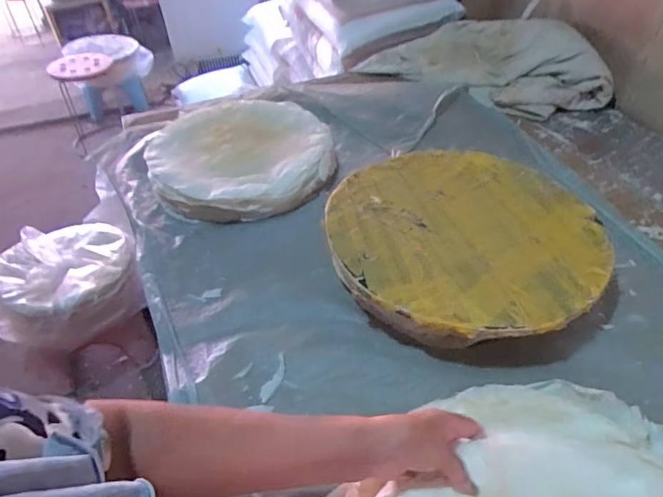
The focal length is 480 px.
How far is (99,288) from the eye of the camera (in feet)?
4.388

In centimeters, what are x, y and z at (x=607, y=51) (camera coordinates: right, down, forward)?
(66.9, -47.7, 116.2)

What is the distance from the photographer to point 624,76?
112.7 cm

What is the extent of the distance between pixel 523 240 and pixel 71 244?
52.34 inches

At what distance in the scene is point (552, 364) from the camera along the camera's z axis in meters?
0.648

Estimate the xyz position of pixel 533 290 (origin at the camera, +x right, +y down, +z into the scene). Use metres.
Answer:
(0.271, 0.057, 0.644)

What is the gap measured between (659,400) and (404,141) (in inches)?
27.06

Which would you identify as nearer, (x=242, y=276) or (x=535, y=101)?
(x=242, y=276)

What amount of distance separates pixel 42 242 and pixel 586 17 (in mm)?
1668

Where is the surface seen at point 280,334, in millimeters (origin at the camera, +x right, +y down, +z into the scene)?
(-74, 125, 695)

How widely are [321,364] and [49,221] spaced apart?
7.160 ft

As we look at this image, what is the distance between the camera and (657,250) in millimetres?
801

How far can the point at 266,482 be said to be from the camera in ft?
1.326

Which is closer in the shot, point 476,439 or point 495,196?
point 476,439

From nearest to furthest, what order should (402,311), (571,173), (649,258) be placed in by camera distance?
1. (402,311)
2. (649,258)
3. (571,173)

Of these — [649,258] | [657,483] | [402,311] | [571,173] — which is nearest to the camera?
[657,483]

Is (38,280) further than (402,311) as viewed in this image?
Yes

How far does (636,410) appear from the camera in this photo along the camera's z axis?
573 millimetres

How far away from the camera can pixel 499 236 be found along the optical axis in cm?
72.4

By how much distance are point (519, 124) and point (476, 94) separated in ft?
0.527

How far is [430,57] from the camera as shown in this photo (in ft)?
4.398

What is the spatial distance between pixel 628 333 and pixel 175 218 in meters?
0.778

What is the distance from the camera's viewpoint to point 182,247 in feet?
2.775
